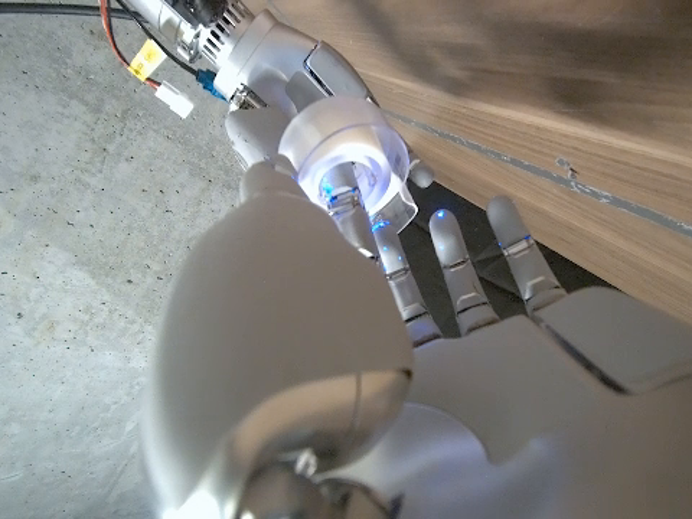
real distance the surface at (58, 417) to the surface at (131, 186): 22 inches
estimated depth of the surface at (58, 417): 33 inches
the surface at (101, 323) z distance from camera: 31 inches
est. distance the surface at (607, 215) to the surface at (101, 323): 37 inches
